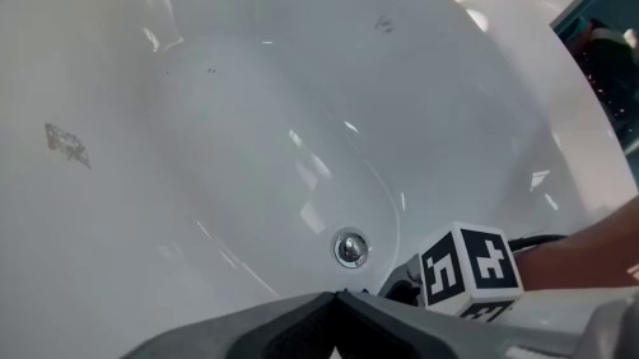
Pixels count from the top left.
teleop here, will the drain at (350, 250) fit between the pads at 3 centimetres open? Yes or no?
No
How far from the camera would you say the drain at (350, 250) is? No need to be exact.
0.37 metres
